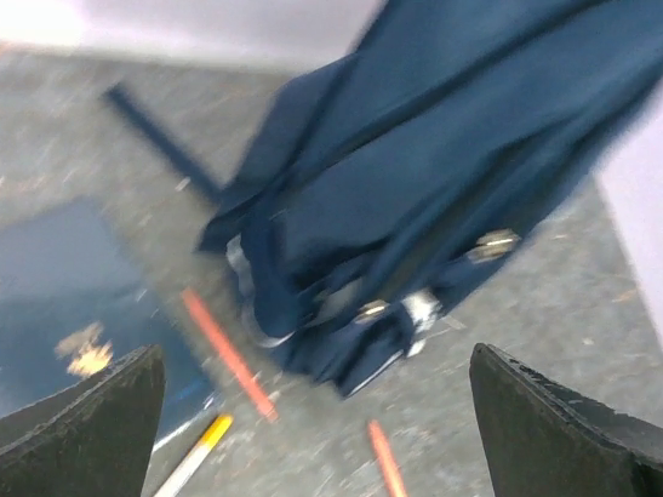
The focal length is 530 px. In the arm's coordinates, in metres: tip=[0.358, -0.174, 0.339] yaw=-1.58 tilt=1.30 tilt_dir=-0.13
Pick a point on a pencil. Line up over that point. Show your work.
Pencil: pixel (389, 467)
Spot straight below the gripper: (161, 457)
Gap right in the image: about 0.214 m
Gap up in the image: about -0.003 m
Image right, in the arm's axes = (cos(yaw), sin(yaw)) = (cos(-1.58), sin(-1.58)) = (-0.009, -1.000)
Image up, in the arm's axes = (-sin(yaw), cos(yaw)) = (1.000, -0.009)
Move = gap right * image right + gap up * image up = 0.214 * (-0.009, -1.000) + (-0.003) * (1.000, -0.009) = (-0.005, -0.214) m
New position = tip + move = (0.358, -0.174) + (-0.005, -0.214) = (0.353, -0.388) m
Distance to move = sqrt((-0.005)^2 + (-0.214)^2) = 0.214 m
Already lined up (within 0.02 m)? 0.214 >= 0.02, so no
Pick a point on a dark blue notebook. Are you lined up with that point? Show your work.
Dark blue notebook: pixel (35, 297)
Spot straight below the gripper: (161, 457)
Gap right in the image: about -0.113 m
Gap up in the image: about 0.115 m
Image right, in the arm's axes = (cos(yaw), sin(yaw)) = (cos(-1.58), sin(-1.58)) = (-0.009, -1.000)
Image up, in the arm's axes = (-sin(yaw), cos(yaw)) = (1.000, -0.009)
Move = gap right * image right + gap up * image up = -0.113 * (-0.009, -1.000) + 0.115 * (1.000, -0.009) = (0.116, 0.112) m
New position = tip + move = (0.358, -0.174) + (0.116, 0.112) = (0.474, -0.062) m
Distance to move = sqrt(0.116^2 + 0.112^2) = 0.161 m
Lined up (within 0.02 m)? 0.161 >= 0.02, so no
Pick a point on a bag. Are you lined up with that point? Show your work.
Bag: pixel (424, 144)
Spot straight below the gripper: (161, 457)
Gap right in the image: about 0.055 m
Gap up in the image: about 0.101 m
Image right, in the arm's axes = (cos(yaw), sin(yaw)) = (cos(-1.58), sin(-1.58)) = (-0.009, -1.000)
Image up, in the arm's axes = (-sin(yaw), cos(yaw)) = (1.000, -0.009)
Move = gap right * image right + gap up * image up = 0.055 * (-0.009, -1.000) + 0.101 * (1.000, -0.009) = (0.101, -0.056) m
New position = tip + move = (0.358, -0.174) + (0.101, -0.056) = (0.459, -0.230) m
Distance to move = sqrt(0.101^2 + (-0.056)^2) = 0.115 m
Lined up (within 0.02 m)? 0.115 >= 0.02, so no
